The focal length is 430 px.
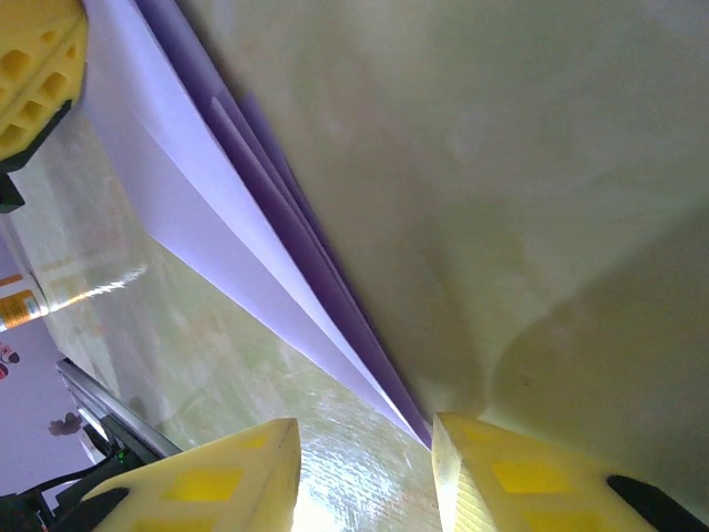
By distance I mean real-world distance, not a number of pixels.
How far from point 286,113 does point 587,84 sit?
61 mm

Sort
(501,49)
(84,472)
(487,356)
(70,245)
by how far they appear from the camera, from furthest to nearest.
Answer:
(84,472) → (70,245) → (487,356) → (501,49)

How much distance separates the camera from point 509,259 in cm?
7.2

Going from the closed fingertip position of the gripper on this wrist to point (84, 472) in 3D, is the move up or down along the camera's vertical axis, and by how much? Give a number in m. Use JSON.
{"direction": "down", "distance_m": 0.137}

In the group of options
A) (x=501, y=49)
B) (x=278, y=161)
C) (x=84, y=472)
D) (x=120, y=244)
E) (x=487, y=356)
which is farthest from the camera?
(x=84, y=472)

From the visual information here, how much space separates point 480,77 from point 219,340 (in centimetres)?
13.9

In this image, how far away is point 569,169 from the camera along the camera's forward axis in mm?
60

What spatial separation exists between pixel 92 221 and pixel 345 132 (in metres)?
0.196

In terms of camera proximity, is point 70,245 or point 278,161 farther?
point 70,245

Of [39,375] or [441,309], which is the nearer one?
[441,309]

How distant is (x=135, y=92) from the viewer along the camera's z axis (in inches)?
5.37

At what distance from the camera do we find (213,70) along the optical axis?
10.4cm

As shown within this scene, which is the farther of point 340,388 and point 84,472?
point 84,472

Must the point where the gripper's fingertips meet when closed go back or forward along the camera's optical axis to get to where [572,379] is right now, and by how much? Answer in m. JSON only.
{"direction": "back", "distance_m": 0.021}

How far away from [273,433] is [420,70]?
7.0 centimetres

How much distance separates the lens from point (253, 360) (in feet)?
0.507

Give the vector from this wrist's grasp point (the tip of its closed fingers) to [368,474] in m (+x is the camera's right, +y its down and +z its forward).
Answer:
(0.002, 0.027, 0.037)

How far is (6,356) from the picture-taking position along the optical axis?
0.549m

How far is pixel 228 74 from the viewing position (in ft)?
0.339

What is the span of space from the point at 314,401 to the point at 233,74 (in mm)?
95

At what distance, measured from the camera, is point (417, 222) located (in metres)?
0.082

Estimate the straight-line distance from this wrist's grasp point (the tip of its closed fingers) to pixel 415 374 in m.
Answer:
0.018

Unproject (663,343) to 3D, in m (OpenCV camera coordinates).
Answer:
(0.043, 0.011, 0.060)

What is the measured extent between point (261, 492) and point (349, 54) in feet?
0.244

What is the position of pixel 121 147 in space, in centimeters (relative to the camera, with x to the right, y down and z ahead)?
(-9.0, -4.5, 16.2)

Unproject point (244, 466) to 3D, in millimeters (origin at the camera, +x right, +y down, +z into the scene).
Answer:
(-19, 33, 71)

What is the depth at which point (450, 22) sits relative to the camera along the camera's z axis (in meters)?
0.064
